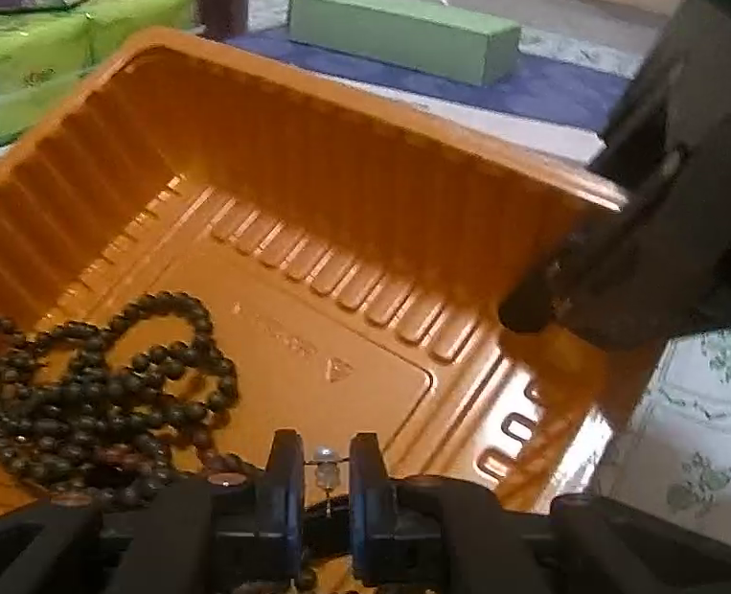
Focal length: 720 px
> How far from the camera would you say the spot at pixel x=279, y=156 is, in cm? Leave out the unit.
28.7
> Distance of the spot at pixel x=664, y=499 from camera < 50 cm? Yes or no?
yes
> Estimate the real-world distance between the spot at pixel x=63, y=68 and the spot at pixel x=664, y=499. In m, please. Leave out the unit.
0.540
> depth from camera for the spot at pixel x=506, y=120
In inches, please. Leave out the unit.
17.9
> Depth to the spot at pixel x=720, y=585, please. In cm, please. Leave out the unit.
6.7
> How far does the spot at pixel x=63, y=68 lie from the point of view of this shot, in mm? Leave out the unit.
540
